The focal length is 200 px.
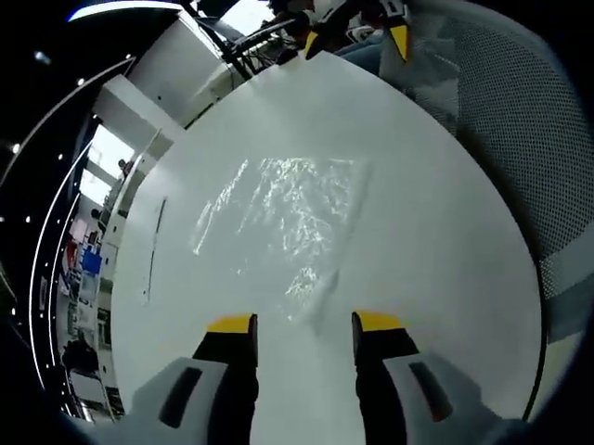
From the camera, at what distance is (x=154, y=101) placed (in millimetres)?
3082

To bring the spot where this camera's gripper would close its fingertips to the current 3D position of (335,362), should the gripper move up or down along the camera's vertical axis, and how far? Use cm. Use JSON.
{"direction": "down", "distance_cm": 6.2}

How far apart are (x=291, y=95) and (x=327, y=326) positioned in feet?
1.332

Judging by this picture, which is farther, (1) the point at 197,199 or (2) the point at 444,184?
(1) the point at 197,199

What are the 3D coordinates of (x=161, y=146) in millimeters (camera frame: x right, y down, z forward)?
(-2947, -1584, 3108)

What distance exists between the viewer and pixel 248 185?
0.271 m

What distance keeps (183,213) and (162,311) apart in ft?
0.650

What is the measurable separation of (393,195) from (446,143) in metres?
0.093

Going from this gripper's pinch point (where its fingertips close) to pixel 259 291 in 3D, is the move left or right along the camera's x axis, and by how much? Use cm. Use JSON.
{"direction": "left", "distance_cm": 4.1}

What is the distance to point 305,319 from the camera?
0.156m

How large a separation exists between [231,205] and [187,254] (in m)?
0.116

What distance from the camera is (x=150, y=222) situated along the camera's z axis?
458mm

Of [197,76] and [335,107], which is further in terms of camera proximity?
[197,76]

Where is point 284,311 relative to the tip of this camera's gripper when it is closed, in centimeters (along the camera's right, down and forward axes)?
(-1.3, 3.2, 4.4)

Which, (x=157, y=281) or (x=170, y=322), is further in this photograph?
(x=157, y=281)

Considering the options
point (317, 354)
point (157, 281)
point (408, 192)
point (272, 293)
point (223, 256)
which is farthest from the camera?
point (157, 281)

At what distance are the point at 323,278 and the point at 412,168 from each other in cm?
13.6

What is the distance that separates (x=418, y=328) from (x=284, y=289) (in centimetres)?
12.4

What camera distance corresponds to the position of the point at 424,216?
0.144 meters

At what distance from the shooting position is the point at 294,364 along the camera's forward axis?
0.141 m

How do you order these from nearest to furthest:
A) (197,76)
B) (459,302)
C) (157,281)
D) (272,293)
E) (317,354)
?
(459,302)
(317,354)
(272,293)
(157,281)
(197,76)

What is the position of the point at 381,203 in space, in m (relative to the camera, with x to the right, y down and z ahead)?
(0.073, -0.017, 0.168)

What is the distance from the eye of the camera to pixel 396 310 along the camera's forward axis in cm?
12.6

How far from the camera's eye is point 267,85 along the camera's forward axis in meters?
0.453

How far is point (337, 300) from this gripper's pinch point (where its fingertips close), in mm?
44

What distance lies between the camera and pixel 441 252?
12.5 cm

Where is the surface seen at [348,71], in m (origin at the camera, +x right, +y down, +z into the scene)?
(0.093, -0.301, 0.299)
